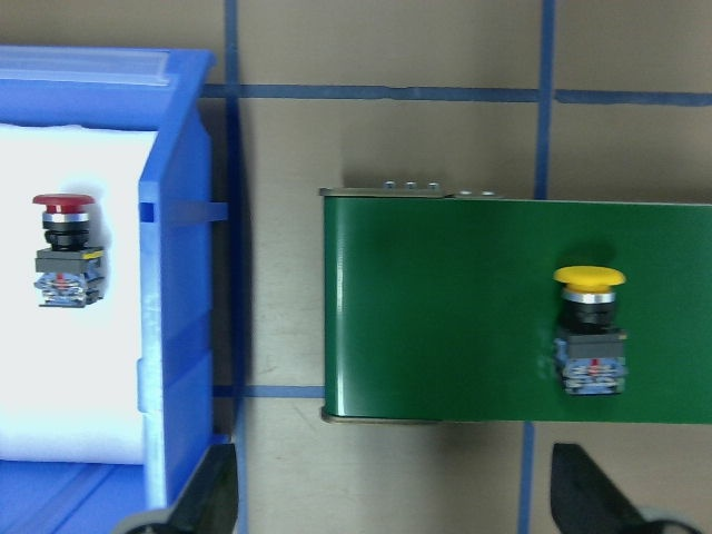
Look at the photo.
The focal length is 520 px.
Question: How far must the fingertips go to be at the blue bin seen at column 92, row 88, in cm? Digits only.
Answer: 31.0

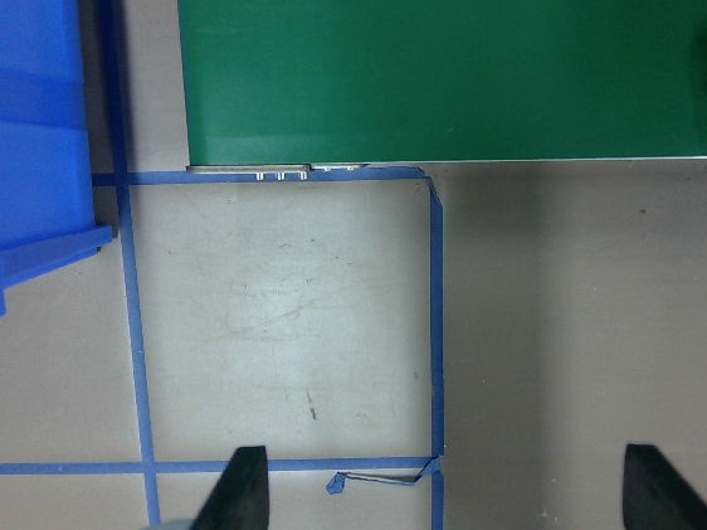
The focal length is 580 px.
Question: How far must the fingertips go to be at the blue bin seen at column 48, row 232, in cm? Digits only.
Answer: 34.3

